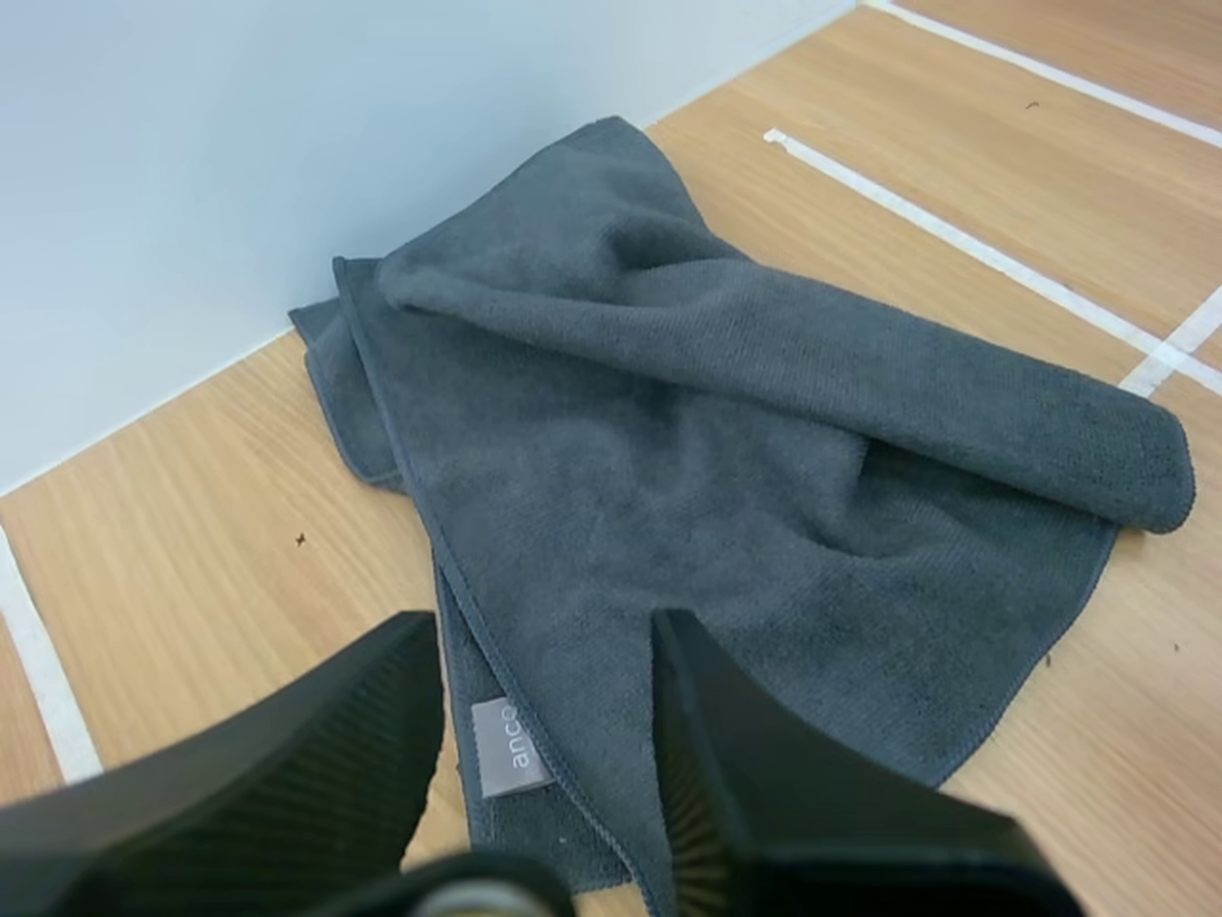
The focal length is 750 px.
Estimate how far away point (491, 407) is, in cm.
32.6
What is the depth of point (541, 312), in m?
0.29
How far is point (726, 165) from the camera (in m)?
0.43
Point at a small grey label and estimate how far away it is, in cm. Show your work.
Location: (510, 765)
Edges: (498, 698), (518, 789)
Size in the image = sqrt((518 - 498)^2 + (789 - 698)^2) = 93 px
Real size: about 3.1 cm
Depth = focal length * real size / size in the image = 750 * 3.1 / 93 = 25.0 cm
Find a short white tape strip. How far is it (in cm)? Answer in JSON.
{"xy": [73, 749], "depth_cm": 26.9}
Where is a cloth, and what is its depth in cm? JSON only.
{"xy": [631, 421], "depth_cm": 31.0}
